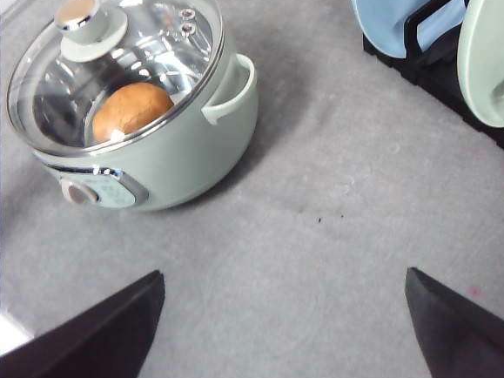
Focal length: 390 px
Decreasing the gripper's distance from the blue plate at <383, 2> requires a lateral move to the right.
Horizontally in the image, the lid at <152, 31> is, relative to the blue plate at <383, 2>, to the left.
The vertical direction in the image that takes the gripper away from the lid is down.
